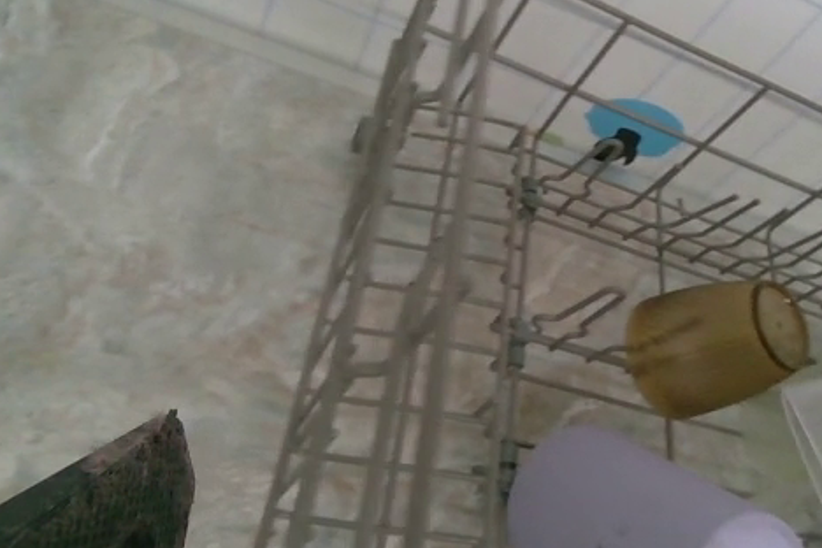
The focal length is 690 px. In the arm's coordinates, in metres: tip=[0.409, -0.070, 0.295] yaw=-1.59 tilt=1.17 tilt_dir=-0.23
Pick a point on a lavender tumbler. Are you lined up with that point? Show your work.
Lavender tumbler: pixel (622, 531)
Where the gripper would land, going straight down: (403, 527)
Error right in the image ≈ 0.126 m
Error up in the image ≈ 0.032 m
Image right, in the arm's axes = (cos(yaw), sin(yaw)) = (cos(-1.59), sin(-1.59)) = (-0.019, -1.000)
Image up, in the arm's axes = (-sin(yaw), cos(yaw)) = (1.000, -0.019)
Move = error right × image right + error up × image up = 0.126 × (-0.019, -1.000) + 0.032 × (1.000, -0.019) = (0.030, -0.127) m
Goal = tip + move = (0.409, -0.070) + (0.030, -0.127) = (0.439, -0.197) m
Distance to move = √(0.030² + (-0.127)²) = 0.130 m
Lined up (within 0.02 m)? 0.130 ≥ 0.02, so no
